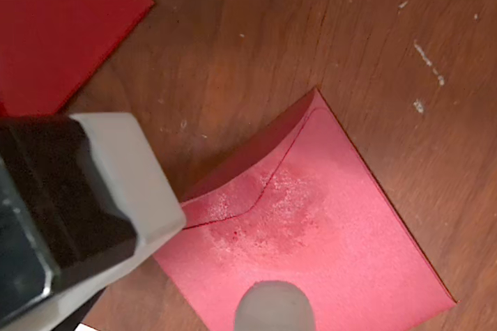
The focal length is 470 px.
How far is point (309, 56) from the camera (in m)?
0.186
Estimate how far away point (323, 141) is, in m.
0.196
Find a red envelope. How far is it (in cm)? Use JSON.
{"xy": [293, 215], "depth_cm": 20.9}
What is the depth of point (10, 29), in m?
0.201
